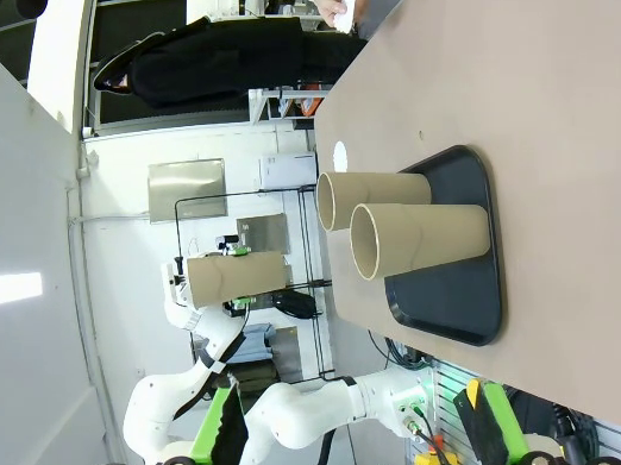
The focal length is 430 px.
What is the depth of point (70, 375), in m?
3.18
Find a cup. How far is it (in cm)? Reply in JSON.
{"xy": [340, 192], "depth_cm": 57.0}
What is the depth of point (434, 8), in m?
0.53
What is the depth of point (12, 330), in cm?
230.1
